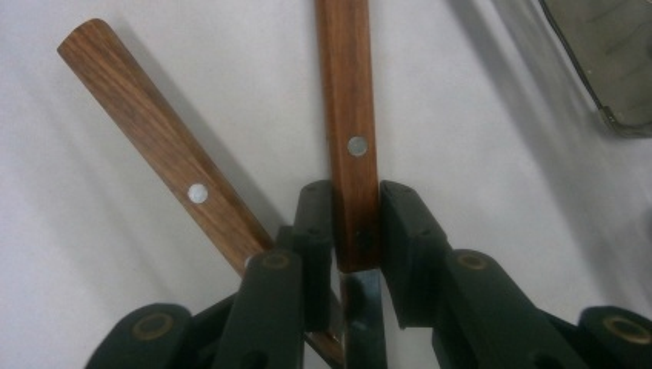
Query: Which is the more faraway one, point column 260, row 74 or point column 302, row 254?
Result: point column 260, row 74
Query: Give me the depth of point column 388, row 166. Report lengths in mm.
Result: 109 mm
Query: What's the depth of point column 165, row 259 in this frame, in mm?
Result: 112 mm
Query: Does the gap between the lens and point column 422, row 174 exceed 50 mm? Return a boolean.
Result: true
